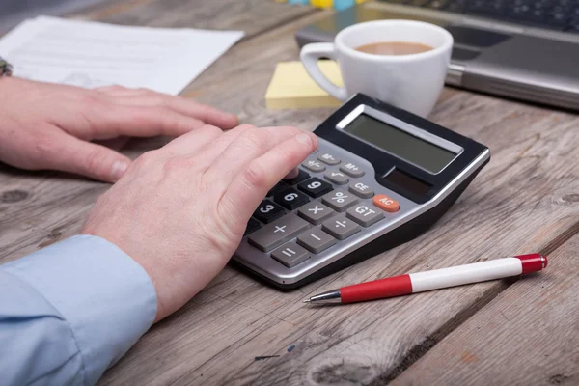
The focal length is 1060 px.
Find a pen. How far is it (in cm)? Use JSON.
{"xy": [433, 279], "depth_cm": 59.5}
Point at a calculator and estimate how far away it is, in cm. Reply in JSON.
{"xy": [357, 192], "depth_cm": 64.6}
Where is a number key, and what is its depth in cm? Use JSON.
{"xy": [290, 199], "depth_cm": 64.4}
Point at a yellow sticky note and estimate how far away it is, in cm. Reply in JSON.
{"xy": [301, 87], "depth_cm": 84.9}
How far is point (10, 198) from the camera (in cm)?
73.4
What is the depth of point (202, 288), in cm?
60.3
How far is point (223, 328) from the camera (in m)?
0.582
